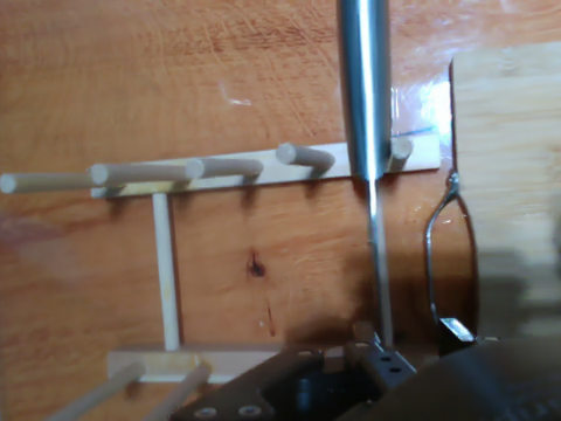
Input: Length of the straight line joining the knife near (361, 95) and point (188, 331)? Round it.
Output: 20 centimetres
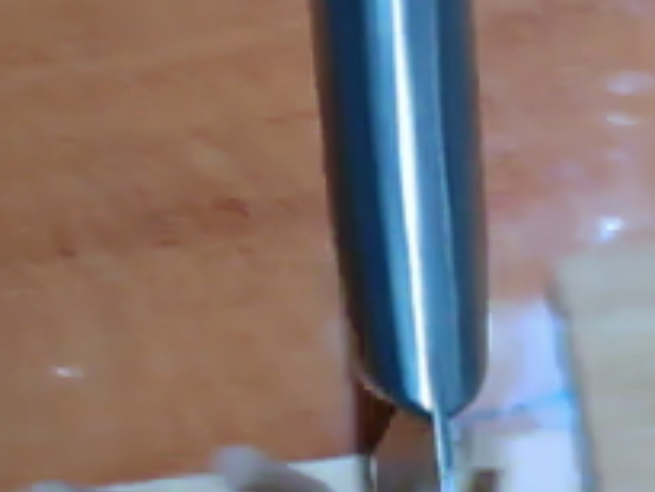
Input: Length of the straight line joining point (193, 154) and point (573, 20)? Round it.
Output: 10 centimetres
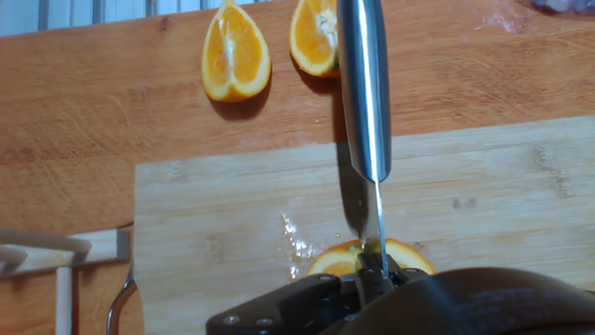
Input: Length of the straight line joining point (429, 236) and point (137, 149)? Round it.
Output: 22 centimetres
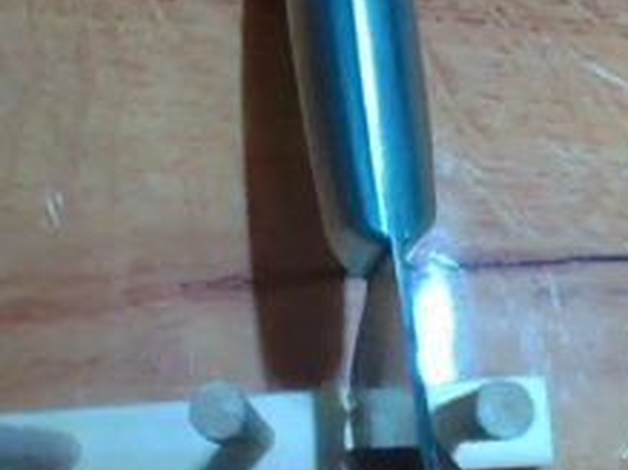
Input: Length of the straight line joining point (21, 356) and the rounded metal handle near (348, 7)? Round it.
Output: 12 centimetres
